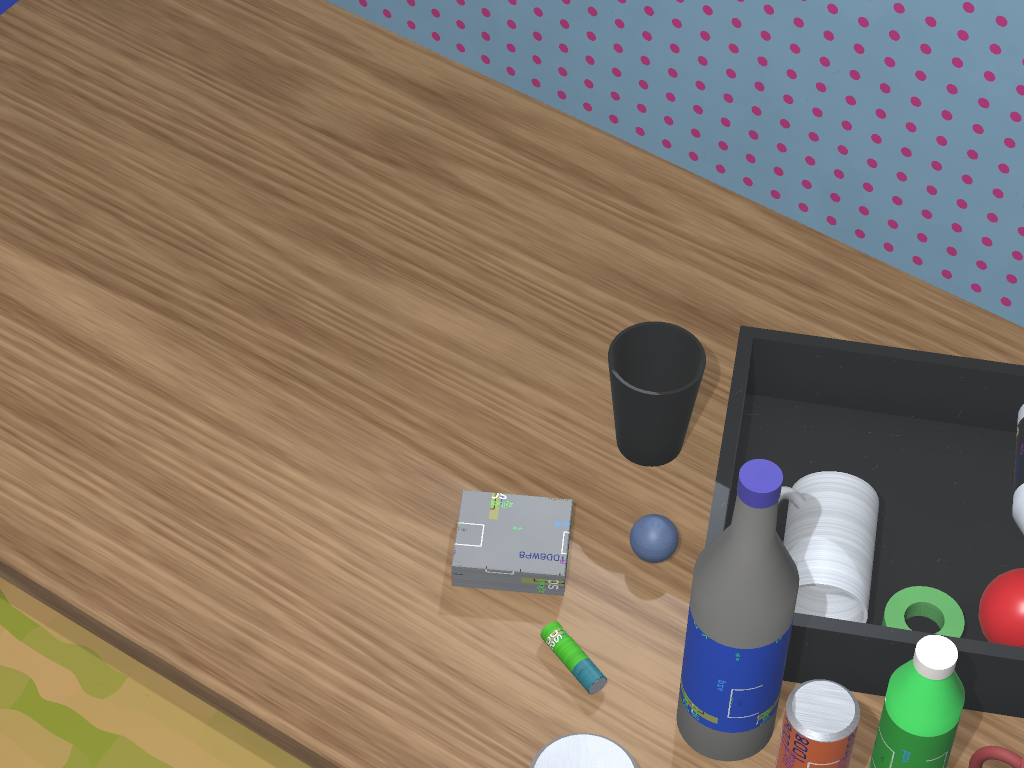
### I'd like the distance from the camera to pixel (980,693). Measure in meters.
1.87

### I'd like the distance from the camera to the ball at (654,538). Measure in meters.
1.95

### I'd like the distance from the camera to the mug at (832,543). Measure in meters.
1.90

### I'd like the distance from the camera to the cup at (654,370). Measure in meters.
2.05

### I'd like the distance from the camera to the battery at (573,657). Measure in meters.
1.90

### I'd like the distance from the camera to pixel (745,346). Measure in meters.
2.04

